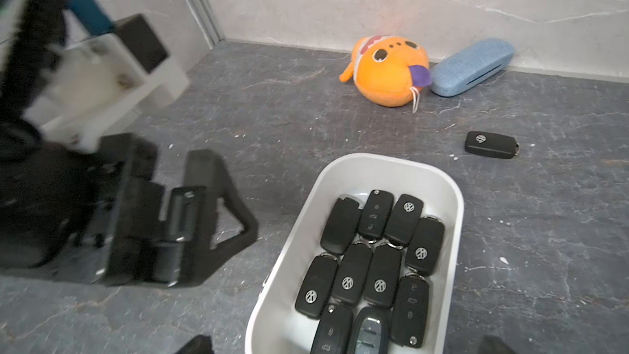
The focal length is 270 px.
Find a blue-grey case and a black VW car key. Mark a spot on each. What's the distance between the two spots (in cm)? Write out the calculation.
Blue-grey case: at (473, 64), depth ≈ 44.7 cm
Black VW car key: at (411, 304), depth ≈ 28.0 cm
Gap across the image ≈ 33.2 cm
Depth gap = 44.7 - 28.0 = 16.7 cm
Straight-line distance = √(gap across the image² + depth gap²) = √(33.2² + 16.7²) = 37.2 cm
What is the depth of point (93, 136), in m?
0.136
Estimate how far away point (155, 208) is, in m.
0.136
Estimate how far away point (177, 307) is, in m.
0.335
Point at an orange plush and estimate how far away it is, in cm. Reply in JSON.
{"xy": [386, 70], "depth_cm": 40.1}
